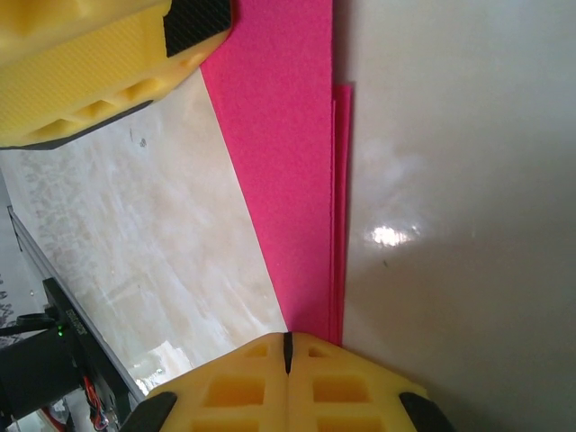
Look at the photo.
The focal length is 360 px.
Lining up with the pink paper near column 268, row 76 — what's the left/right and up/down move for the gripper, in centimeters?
Left: 0cm, up: 7cm.
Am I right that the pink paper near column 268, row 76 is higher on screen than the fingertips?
Yes.
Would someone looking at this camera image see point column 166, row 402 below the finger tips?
Yes.
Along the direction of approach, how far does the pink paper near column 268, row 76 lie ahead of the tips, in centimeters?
About 1cm.
